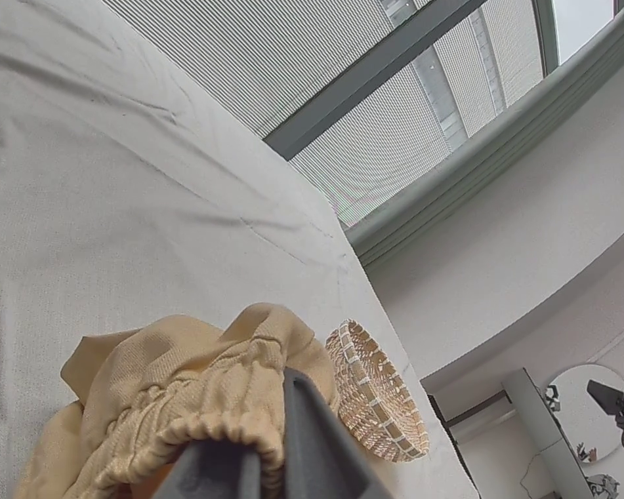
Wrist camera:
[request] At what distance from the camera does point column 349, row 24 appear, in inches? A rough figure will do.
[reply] Somewhere near 48 inches.
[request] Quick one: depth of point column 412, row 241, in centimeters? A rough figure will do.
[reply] I'd estimate 214 centimeters.
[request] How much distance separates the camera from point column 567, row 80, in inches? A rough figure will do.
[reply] It's 63 inches away.
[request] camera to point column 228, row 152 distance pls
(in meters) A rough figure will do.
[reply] Depth: 0.87 meters.
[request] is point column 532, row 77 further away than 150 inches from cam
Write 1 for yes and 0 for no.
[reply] 0
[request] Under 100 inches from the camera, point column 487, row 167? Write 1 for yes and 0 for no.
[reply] 1
